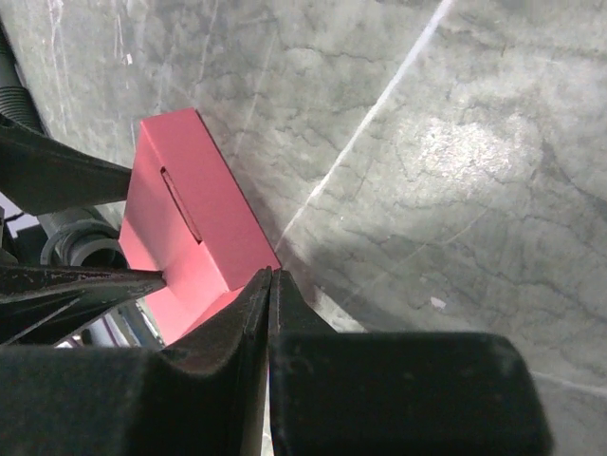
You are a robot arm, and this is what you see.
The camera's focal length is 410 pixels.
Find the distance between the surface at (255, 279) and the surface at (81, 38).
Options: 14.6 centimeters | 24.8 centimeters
24.8 centimeters

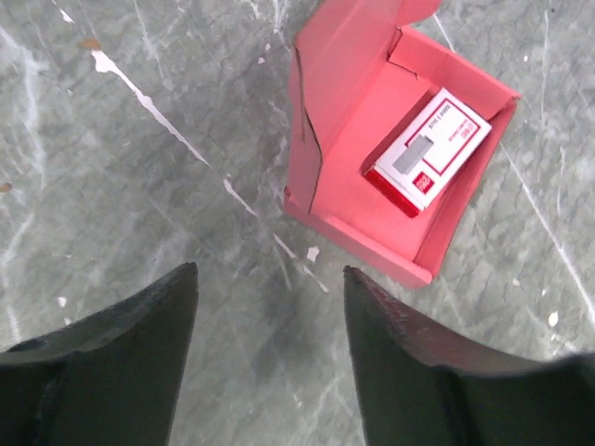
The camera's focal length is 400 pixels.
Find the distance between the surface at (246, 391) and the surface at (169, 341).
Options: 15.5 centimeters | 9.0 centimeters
9.0 centimeters

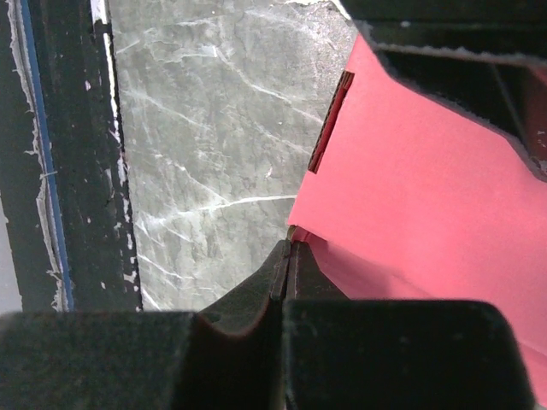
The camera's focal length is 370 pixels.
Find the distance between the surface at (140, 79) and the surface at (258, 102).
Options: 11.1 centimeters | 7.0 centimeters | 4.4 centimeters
7.0 centimeters

